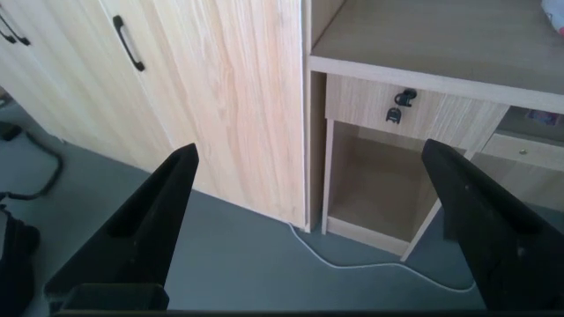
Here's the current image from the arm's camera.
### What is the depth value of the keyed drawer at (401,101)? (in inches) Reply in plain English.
The distance between the lens and the keyed drawer at (401,101) is 18.4 inches.

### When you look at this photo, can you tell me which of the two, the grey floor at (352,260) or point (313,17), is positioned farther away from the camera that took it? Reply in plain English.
Between point (313,17) and the grey floor at (352,260), the one that lies farther from the camera is the grey floor at (352,260).

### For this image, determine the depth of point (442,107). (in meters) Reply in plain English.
Point (442,107) has a depth from the camera of 0.466 meters.

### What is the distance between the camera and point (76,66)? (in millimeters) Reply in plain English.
The z-distance from the camera to point (76,66) is 749 millimeters.

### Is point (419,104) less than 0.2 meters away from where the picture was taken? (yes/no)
No

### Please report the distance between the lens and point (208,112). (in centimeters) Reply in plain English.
The estimated depth of point (208,112) from the camera is 67.4 centimeters.

